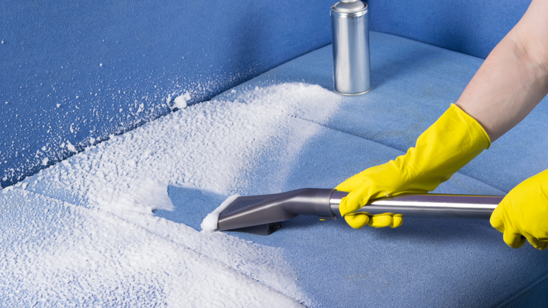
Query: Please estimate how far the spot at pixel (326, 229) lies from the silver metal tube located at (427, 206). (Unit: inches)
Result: roughly 7.3 in
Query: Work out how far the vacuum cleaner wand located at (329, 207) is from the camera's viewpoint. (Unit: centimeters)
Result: It's roughly 112.9 cm from the lens.
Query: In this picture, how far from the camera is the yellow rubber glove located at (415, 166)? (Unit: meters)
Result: 1.140 m from the camera.
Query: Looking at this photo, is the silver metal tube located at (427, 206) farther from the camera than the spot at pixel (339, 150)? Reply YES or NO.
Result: NO
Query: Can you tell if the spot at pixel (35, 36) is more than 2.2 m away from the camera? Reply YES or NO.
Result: NO
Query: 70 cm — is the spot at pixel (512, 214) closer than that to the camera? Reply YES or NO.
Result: NO
